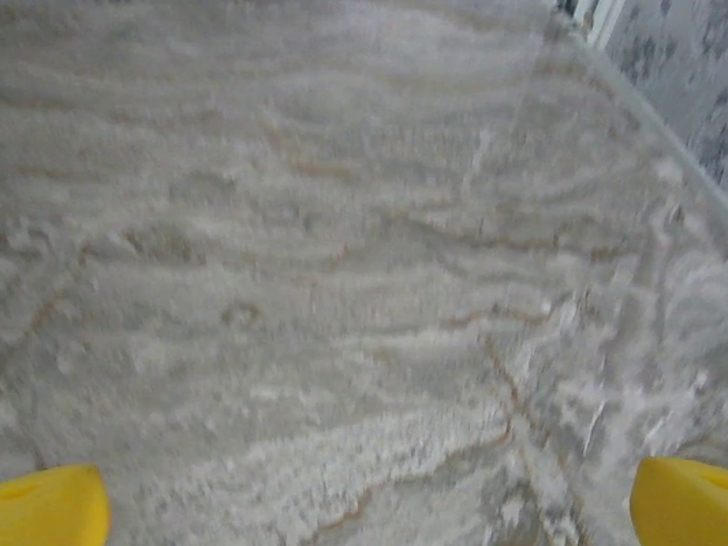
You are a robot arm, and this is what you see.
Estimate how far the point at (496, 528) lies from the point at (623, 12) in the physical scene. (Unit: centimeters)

42.6

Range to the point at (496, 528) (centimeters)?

16.5

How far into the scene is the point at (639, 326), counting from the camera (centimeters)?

21.8

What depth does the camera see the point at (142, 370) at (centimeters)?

19.2

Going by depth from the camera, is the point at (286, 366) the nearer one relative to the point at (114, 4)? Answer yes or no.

yes

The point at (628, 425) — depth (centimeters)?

19.0

